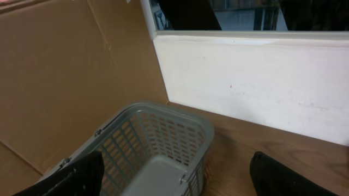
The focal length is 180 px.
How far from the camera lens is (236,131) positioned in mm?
753

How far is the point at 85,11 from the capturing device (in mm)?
520

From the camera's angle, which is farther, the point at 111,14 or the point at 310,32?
the point at 111,14

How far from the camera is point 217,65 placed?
0.698m

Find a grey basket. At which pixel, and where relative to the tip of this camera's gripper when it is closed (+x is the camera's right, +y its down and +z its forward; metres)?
[158,147], offset (-0.065, 0.148, 0.562)

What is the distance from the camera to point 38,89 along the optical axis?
46.2 centimetres

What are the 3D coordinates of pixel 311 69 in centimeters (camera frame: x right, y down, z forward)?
(40.8, -8.7, 53.0)

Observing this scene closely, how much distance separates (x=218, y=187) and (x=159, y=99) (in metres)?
0.497

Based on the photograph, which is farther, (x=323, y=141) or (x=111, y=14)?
(x=323, y=141)

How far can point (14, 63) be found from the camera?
41.3 centimetres

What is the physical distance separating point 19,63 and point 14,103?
0.321 feet

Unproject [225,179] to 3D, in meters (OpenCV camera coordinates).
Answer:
(0.169, 0.276, 0.602)

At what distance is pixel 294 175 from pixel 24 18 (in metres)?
0.572

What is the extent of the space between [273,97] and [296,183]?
671 mm

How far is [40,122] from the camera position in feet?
1.584

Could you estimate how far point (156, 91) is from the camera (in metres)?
0.887

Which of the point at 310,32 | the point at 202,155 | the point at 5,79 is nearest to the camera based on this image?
the point at 202,155

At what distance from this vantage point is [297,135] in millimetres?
680
